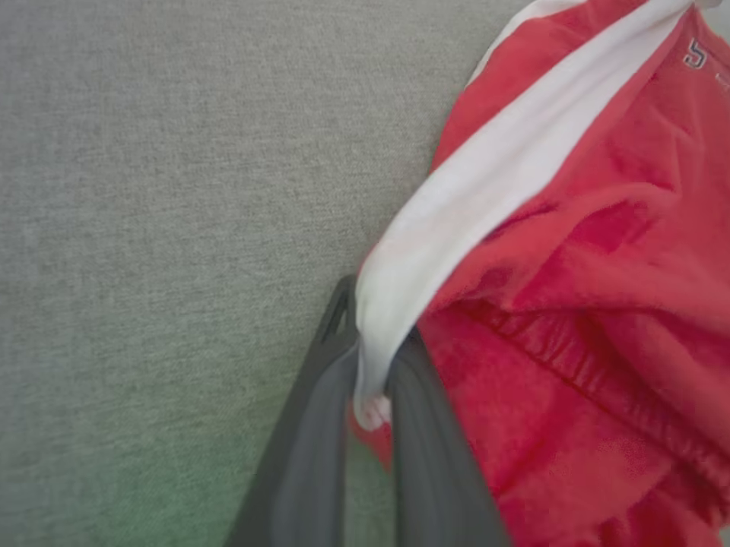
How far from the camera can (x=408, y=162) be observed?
0.141m

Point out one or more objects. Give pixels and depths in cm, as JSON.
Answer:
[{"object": "garment", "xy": [628, 288], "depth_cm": 11.0}]

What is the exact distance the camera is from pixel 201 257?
0.361 ft

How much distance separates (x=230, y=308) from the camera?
4.24 inches

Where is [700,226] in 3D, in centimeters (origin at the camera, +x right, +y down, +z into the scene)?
(13.0, -1.8, 14.3)

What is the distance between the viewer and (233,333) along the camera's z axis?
0.348 ft

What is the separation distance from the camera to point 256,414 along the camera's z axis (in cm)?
10.1

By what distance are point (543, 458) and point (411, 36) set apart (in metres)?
0.177

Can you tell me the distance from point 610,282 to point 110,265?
5.75 inches

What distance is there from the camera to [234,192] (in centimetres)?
12.0

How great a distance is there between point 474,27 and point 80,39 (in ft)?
0.574

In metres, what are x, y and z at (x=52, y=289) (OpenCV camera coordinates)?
(-0.086, 0.005, 0.098)

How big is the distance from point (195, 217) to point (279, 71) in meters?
0.071

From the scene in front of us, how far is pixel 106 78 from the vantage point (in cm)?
12.3

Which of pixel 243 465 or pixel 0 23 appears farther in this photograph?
pixel 0 23

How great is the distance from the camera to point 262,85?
137mm

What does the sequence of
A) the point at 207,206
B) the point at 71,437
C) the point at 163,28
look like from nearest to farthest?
the point at 71,437, the point at 207,206, the point at 163,28

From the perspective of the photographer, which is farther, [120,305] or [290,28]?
[290,28]
